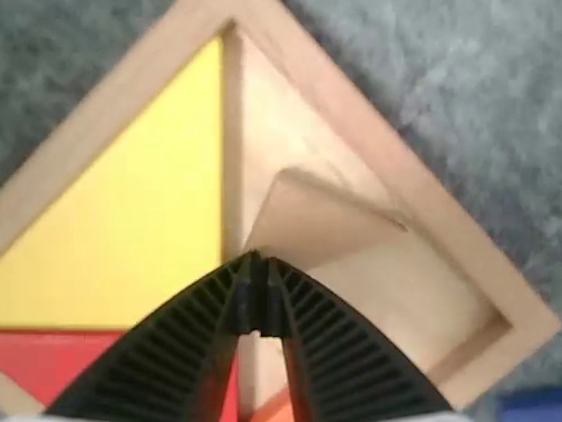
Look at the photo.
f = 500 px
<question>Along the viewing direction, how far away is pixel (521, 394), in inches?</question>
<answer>6 in</answer>
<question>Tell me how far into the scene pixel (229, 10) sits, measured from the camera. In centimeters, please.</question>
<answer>10 cm</answer>
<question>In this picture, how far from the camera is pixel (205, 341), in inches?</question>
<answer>4 in</answer>
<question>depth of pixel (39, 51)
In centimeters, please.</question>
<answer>11 cm</answer>
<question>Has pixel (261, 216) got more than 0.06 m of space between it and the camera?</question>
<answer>yep</answer>
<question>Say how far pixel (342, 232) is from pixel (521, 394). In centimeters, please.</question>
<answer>7 cm</answer>
